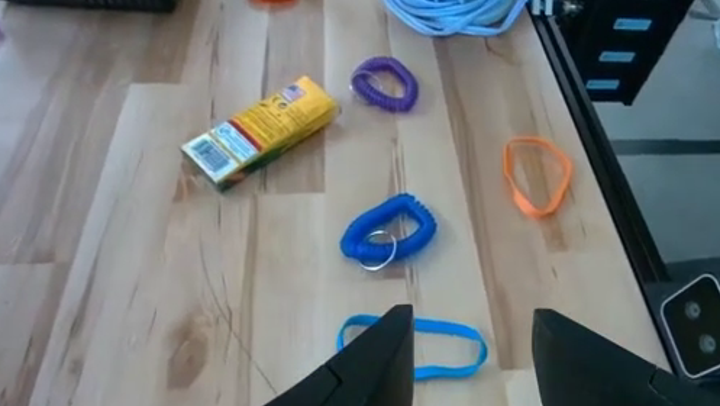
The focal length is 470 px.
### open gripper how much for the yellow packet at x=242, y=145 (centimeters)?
I'd estimate 3.6 centimeters.

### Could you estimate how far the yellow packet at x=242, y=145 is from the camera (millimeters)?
Approximately 286 millimeters.

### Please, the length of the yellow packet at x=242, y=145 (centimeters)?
About 9.5 centimeters.

